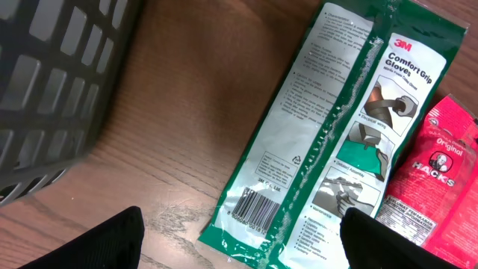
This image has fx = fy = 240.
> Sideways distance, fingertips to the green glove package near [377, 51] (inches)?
5.0 to the right
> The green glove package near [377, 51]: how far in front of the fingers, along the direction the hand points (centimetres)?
16.3
